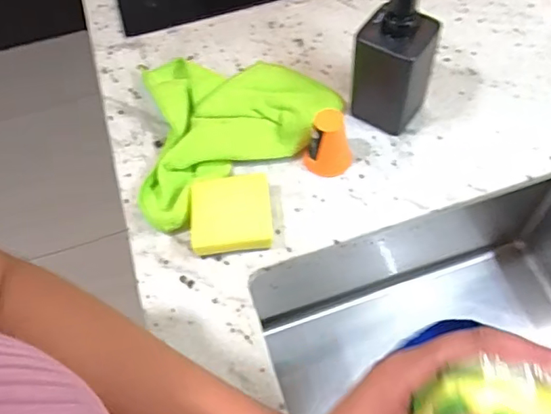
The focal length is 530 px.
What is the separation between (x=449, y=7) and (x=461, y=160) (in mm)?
261

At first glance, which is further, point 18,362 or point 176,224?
point 176,224

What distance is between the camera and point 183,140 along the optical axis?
570mm

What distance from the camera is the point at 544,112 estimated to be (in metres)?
0.590

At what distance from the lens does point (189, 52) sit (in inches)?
27.13

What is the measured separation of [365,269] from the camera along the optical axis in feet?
2.308

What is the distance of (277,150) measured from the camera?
1.878 feet

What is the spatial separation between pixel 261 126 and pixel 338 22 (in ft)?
0.696

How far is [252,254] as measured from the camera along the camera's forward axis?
527 mm

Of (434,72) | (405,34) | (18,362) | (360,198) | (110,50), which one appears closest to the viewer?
(18,362)

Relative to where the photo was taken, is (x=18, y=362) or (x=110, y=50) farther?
(x=110, y=50)

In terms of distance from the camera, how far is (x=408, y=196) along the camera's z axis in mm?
546

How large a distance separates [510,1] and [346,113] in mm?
301

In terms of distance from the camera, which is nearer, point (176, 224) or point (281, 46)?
point (176, 224)

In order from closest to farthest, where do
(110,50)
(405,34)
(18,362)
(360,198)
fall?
(18,362) → (405,34) → (360,198) → (110,50)

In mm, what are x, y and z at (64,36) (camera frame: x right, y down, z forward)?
(-887, -718, 2228)

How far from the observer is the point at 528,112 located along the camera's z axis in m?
0.596

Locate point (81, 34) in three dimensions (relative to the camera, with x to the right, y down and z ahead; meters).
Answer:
(-0.800, -0.713, 2.183)

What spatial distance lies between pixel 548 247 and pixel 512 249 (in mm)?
53

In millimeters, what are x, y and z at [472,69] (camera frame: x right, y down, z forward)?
(242, -169, 634)

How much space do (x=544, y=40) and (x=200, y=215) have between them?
1.586 ft

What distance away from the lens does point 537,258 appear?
74.0 centimetres

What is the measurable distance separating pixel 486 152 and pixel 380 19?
0.627ft
